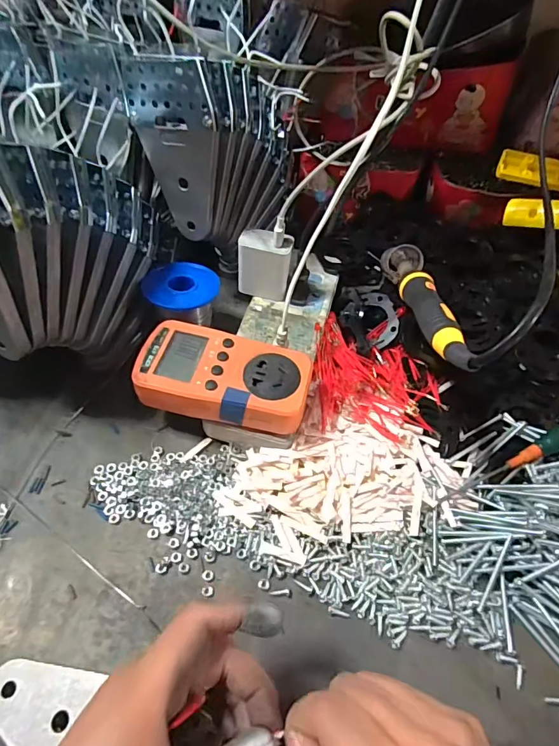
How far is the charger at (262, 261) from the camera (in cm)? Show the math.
Endpoints: (266, 230), (266, 299)
Real size: about 6.4 cm
Size in the image = 299 - 230 = 69 px
Focal length: about 430 px
Distance = focal length * real size / size in the image = 430 * 6.4 / 69 = 39.9 cm
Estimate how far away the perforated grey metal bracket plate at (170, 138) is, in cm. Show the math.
Endpoints: (148, 56), (208, 240)
Real size: about 15.4 cm
Size in the image = sqrt((208 - 148)^2 + (240 - 56)^2) = 194 px
Distance = focal length * real size / size in the image = 430 * 15.4 / 194 = 34.1 cm
